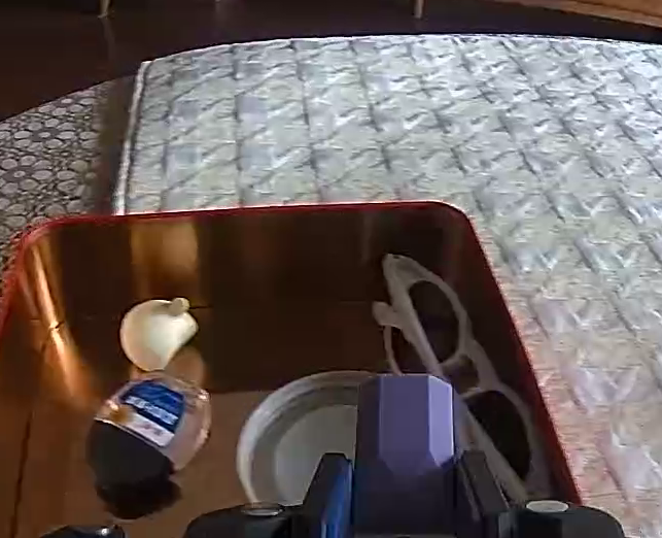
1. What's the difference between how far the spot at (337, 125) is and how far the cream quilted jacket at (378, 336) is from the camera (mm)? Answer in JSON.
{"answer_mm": null}
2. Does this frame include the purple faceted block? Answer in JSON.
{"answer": true}
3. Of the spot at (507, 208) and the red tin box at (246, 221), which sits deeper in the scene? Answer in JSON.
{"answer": "spot at (507, 208)"}
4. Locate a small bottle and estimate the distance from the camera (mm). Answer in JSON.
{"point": [153, 422], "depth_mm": 274}
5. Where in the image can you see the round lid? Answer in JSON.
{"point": [298, 447]}
